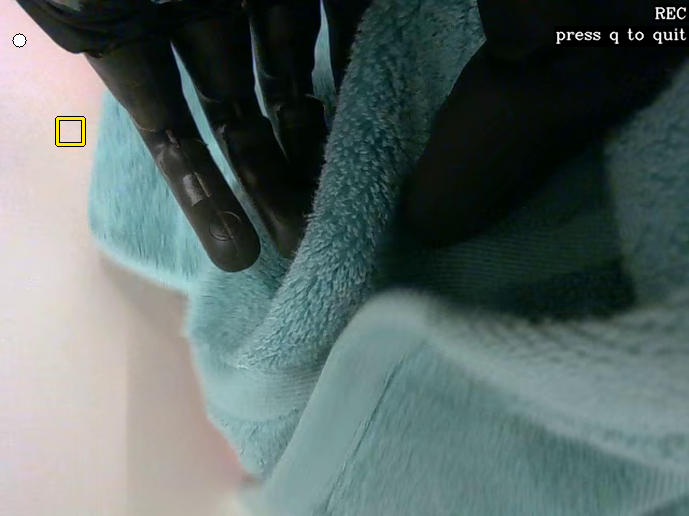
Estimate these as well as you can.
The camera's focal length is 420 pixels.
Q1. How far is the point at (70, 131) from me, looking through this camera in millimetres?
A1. The camera is 324 millimeters from the point at (70, 131).

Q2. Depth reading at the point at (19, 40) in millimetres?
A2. About 389 millimeters from the camera.

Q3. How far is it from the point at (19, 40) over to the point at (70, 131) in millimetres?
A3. Just about 152 millimeters.

